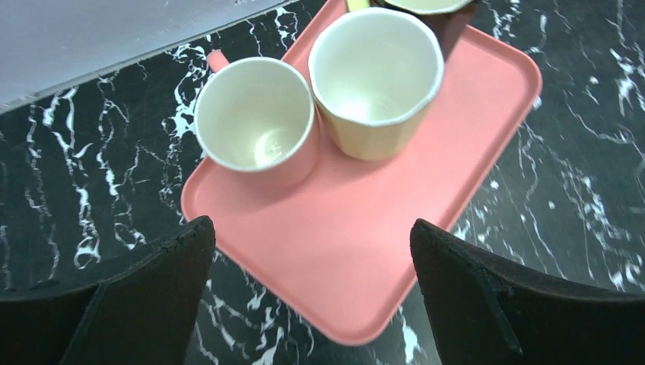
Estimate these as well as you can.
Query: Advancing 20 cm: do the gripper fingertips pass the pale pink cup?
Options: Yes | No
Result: Yes
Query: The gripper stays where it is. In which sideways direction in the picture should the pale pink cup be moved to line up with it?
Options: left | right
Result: right
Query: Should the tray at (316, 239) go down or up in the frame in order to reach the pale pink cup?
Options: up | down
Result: up
